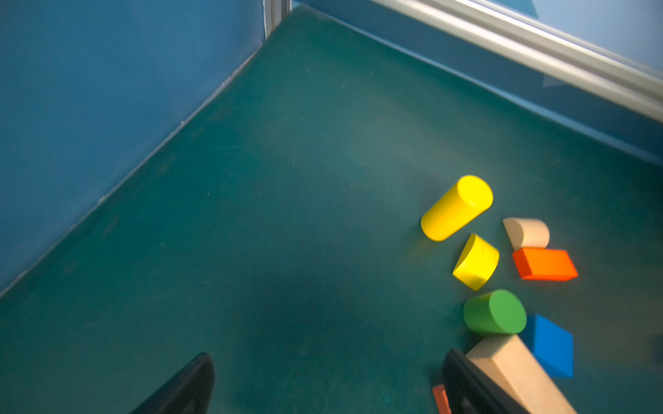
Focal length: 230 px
* **the yellow-green oblong block located at [466, 200] axial distance ahead of gripper (centimetres):** 10
* **in-plane offset from the tool axis to the yellow-green oblong block located at [466, 200] (centimetres; positive means right and down):** (11, -2)
* **the lime oblong block located at [493, 312] lateral offset from jaws (centimetres; count right as positive):** 12
* **gripper advance to level with the lime oblong block located at [493, 312] (centimetres):** 6
